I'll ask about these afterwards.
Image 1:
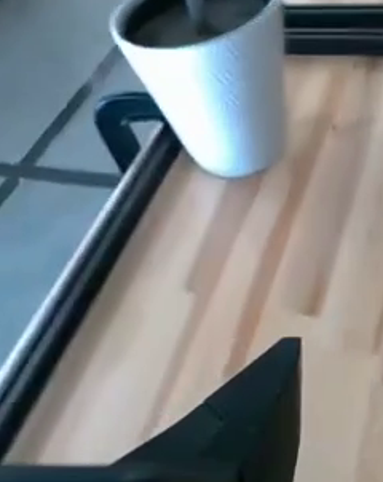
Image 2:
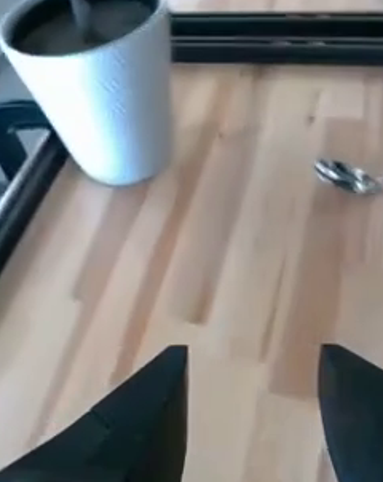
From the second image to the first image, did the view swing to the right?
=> no
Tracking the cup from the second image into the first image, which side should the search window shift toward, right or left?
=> right
